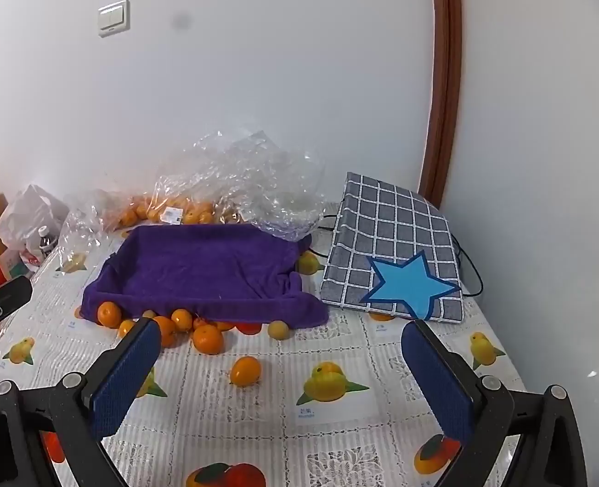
<question>Estimate how far from the lens the point at (87, 253) is. Tell me briefly.</question>
<answer>Somewhere near 49.3 cm.</answer>
<question>is the point at (364, 246) further away than 110 cm from cam</question>
<answer>no</answer>
<question>How far into the scene is the point at (260, 99), counting from the camera? Tell me briefly.</question>
<answer>Somewhere near 58.7 cm.</answer>
<question>From the camera's point of view, which is nearer: the point at (508, 150) or the point at (299, 391)? Answer in a sentence.</question>
<answer>The point at (299, 391) is in front.</answer>
